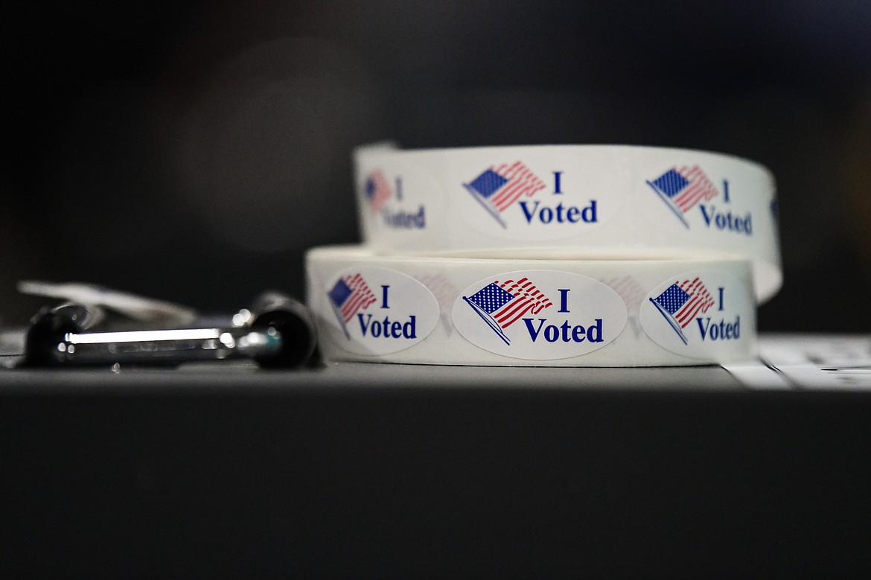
The distance from the camera to the i voted sticker at (534, 194) is 377mm.
The spot at pixel (206, 360) is at a depth of 345mm.
Checking the oval sticker at (539, 316) against the spot at pixel (525, 447), the one with less depth is the spot at pixel (525, 447).
The segment joining the roll of stickers at (532, 309) and the i voted sticker at (534, 194) has a length of 39mm.
